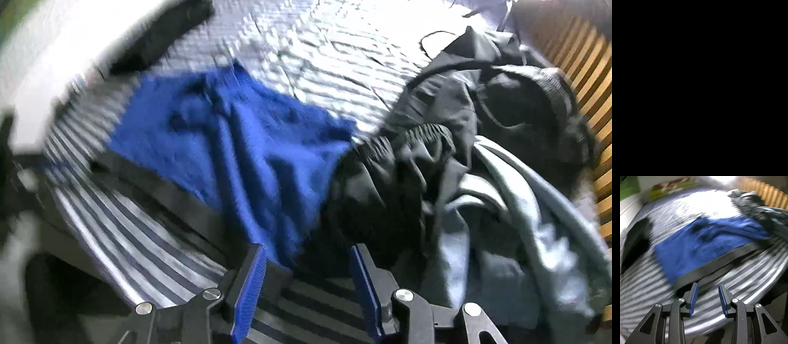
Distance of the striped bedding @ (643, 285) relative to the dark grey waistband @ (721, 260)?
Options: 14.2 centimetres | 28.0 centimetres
28.0 centimetres
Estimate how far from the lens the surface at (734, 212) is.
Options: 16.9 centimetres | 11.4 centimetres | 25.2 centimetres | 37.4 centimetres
37.4 centimetres
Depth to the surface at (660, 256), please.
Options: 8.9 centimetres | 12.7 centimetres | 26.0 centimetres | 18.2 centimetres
26.0 centimetres
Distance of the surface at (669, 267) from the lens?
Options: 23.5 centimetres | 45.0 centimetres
23.5 centimetres
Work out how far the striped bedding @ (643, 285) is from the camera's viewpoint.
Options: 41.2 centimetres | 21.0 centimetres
21.0 centimetres
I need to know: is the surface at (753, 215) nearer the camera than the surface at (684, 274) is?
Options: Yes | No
No
